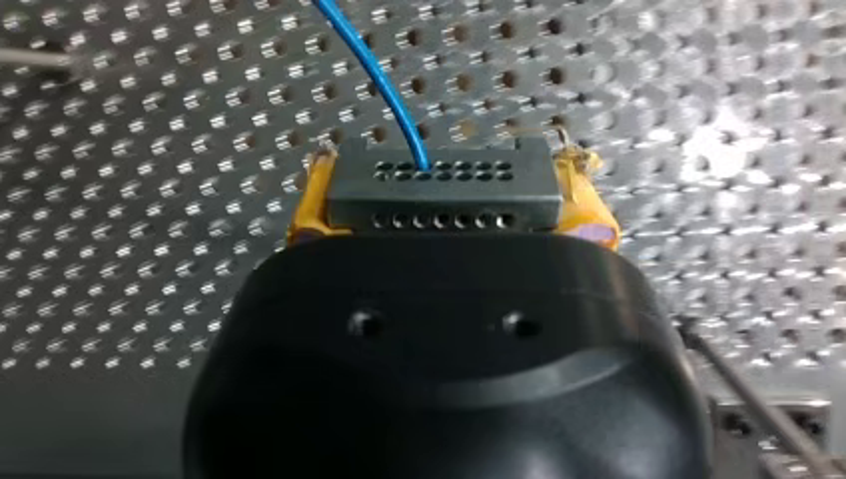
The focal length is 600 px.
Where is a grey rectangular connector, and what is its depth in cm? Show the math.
Pixel: (489, 188)
Endpoints: (330, 184), (557, 184)
Size in pixels = 557 - 330 = 227 px
Physical size ~ 4.7 cm
Depth = focal length * physical size / size in pixels = 600 * 4.7 / 227 = 12.4 cm
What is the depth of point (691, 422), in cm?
7.6
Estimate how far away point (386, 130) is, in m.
0.268
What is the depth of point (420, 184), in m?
0.123
